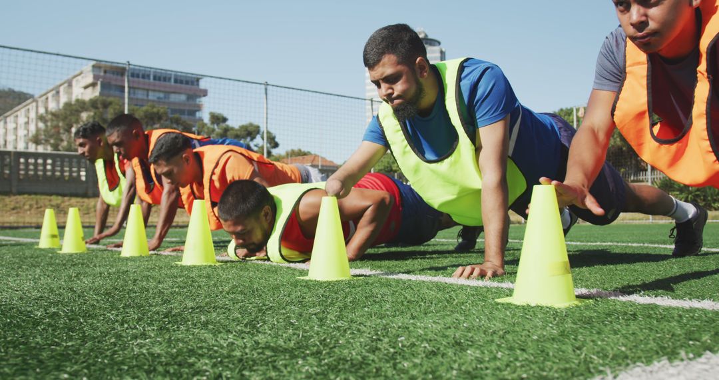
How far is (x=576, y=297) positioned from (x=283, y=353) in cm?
145

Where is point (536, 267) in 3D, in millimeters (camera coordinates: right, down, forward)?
(697, 305, 2258)

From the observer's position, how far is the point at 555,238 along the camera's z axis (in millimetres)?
2309

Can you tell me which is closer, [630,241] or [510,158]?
[510,158]

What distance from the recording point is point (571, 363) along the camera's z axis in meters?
1.39

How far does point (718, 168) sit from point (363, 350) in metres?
1.85

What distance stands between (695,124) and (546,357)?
5.06 ft

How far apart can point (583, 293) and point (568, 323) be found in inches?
31.2

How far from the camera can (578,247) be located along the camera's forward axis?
245 inches

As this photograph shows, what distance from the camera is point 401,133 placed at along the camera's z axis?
13.1 feet

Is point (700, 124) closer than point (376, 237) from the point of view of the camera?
Yes

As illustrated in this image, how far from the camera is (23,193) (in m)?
17.1

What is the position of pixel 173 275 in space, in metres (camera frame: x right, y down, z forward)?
(-1.18, 0.54, 3.66)

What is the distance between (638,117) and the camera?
8.63 feet

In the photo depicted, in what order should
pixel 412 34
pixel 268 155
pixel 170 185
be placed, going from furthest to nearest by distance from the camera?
1. pixel 268 155
2. pixel 170 185
3. pixel 412 34

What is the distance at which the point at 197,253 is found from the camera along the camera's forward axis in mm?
4621

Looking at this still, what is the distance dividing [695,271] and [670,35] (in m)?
1.81

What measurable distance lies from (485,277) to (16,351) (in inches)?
86.1

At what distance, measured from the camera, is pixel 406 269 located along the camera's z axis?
3.87 m

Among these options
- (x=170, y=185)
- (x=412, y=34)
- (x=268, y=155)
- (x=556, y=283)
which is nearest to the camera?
(x=556, y=283)

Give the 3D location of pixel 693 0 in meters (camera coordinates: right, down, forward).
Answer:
(1.32, -0.75, 2.28)

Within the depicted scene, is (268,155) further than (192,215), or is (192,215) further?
(268,155)

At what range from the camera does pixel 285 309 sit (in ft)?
7.38
